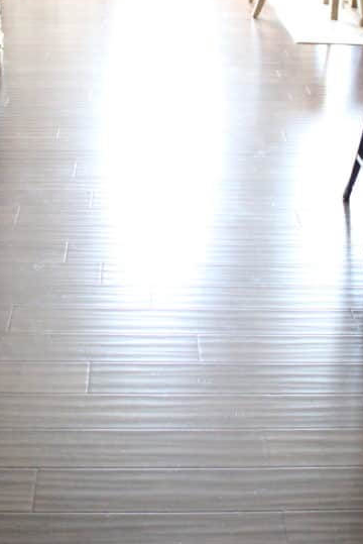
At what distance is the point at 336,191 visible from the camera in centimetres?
335

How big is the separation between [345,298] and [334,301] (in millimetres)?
41

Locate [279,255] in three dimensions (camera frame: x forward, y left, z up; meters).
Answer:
(2.87, -0.31, 0.05)

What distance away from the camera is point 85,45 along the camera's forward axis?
499 cm

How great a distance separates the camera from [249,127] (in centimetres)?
393

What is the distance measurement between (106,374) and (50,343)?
0.67ft

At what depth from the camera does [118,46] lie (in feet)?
16.4

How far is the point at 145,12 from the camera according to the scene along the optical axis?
5814 millimetres

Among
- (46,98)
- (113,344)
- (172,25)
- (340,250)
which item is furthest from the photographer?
(172,25)

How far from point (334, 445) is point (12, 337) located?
2.86 feet

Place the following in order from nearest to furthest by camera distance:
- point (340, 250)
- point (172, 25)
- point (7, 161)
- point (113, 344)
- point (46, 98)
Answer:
point (113, 344)
point (340, 250)
point (7, 161)
point (46, 98)
point (172, 25)

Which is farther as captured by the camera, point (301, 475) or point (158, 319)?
point (158, 319)

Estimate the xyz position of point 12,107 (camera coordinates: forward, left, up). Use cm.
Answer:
(402, 75, 73)

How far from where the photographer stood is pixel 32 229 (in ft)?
9.71

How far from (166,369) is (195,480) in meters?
0.41

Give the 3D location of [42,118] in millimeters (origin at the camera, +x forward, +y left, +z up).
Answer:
(3909, 601, 665)

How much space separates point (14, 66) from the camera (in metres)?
4.58

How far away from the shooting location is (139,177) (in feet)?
11.1

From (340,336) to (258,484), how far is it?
655mm

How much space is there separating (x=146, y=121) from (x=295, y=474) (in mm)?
2303

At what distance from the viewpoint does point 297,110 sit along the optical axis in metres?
4.15

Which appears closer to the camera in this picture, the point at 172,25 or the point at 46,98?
the point at 46,98

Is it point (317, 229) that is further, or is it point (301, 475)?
point (317, 229)
